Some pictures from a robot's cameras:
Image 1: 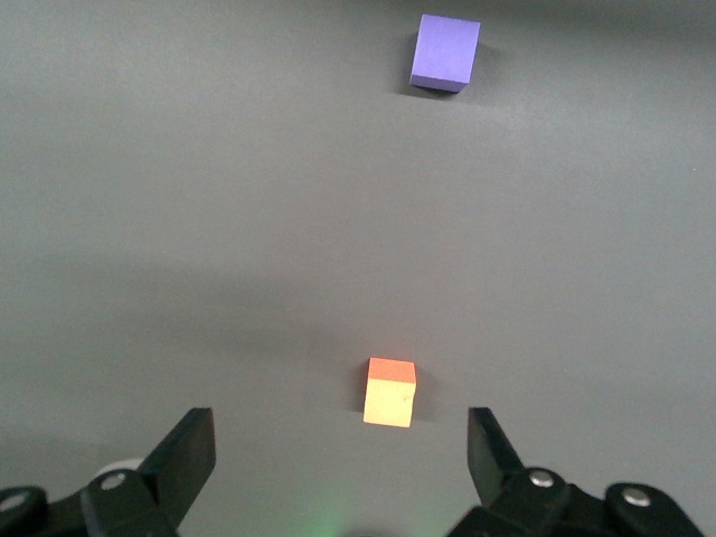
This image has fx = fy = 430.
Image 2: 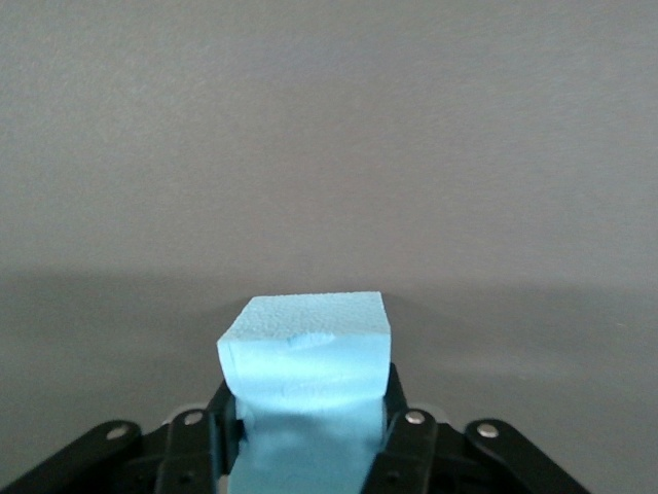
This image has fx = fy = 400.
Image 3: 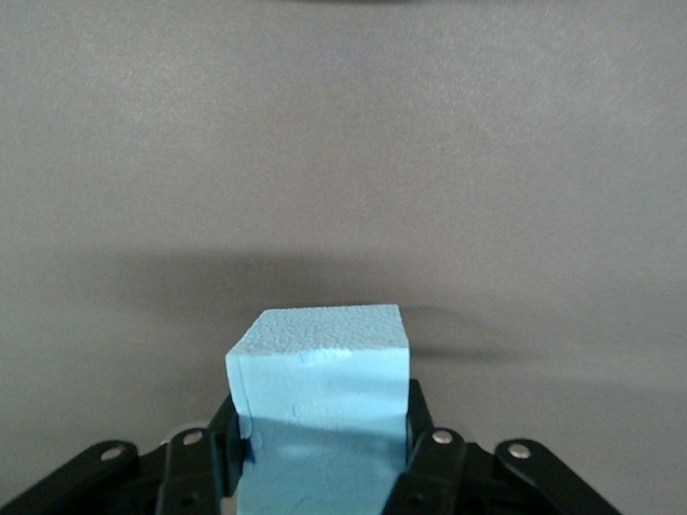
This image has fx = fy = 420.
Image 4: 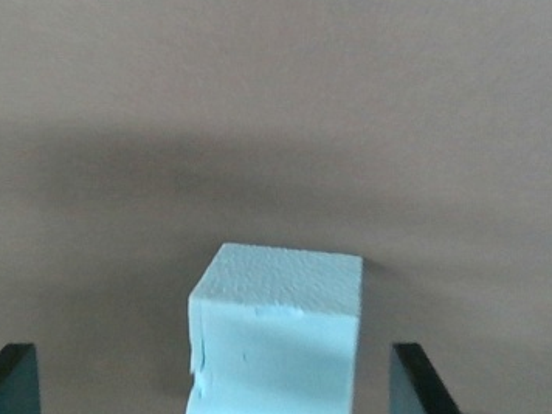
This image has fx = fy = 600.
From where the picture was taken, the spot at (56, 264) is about 27 centimetres away.
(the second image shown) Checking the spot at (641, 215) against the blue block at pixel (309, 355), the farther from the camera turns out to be the spot at (641, 215).
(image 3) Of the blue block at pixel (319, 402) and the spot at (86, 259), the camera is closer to the blue block at pixel (319, 402).
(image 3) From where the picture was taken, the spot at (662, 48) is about 18 centimetres away.
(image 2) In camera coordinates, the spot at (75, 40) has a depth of 17 centimetres.
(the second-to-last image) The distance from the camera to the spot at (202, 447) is 11 centimetres.
